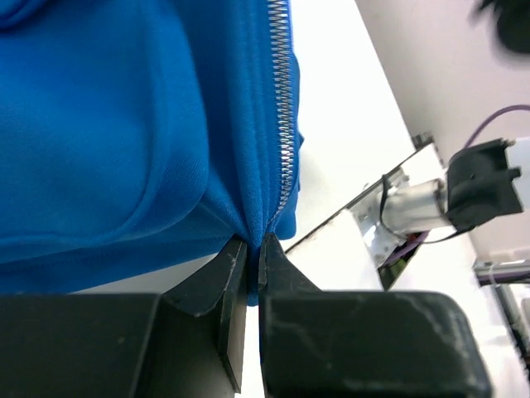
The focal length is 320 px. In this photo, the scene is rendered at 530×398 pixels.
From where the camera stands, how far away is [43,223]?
137 mm

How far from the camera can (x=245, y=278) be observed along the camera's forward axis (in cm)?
12.0

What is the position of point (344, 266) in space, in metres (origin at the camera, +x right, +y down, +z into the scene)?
(0.087, 0.070, 0.365)

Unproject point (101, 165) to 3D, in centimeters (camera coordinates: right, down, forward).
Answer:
(-7.0, -1.6, 13.6)

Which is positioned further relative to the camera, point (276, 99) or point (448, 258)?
point (448, 258)

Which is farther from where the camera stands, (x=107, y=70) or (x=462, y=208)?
(x=462, y=208)

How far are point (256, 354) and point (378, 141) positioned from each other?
38.9cm

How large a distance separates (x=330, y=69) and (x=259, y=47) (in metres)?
0.37

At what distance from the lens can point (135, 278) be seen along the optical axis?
0.670ft

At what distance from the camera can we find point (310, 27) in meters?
0.45

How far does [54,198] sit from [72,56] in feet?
0.25

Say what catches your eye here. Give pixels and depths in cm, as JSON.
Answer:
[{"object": "zipper", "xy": [283, 125], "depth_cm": 13.4}]

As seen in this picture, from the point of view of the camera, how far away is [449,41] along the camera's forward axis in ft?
2.07

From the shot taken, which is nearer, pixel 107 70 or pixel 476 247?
pixel 107 70

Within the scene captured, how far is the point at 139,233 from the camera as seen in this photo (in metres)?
0.14

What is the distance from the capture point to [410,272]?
474 mm

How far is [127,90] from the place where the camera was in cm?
15.6

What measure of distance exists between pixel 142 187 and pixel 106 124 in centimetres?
3.6
